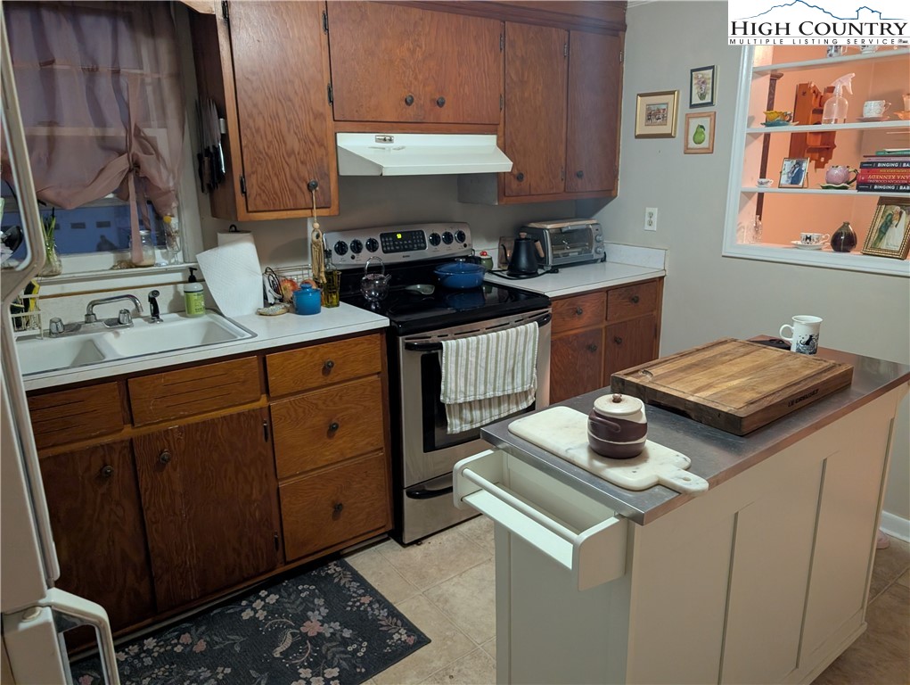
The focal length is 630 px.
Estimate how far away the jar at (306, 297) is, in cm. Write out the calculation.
Edges: (307, 283), (307, 315)
Physical size ≈ 12.2 cm
Size in pixels = 315 - 283 = 32 px
Distance = focal length × physical size / size in pixels = 630 × 12.2 / 32 = 240.2 cm
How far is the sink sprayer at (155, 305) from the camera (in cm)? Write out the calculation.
Edges: (153, 289), (155, 322)
Physical size ≈ 11.9 cm
Size in pixels = √((155 - 153)² + (322 - 289)²) = 33 px
Distance = focal length × physical size / size in pixels = 630 × 11.9 / 33 = 227.2 cm
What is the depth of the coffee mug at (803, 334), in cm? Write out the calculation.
Edges: (779, 333), (819, 333)
Physical size ≈ 11.7 cm
Size in pixels = 819 - 779 = 40 px
Distance = focal length × physical size / size in pixels = 630 × 11.7 / 40 = 184.3 cm
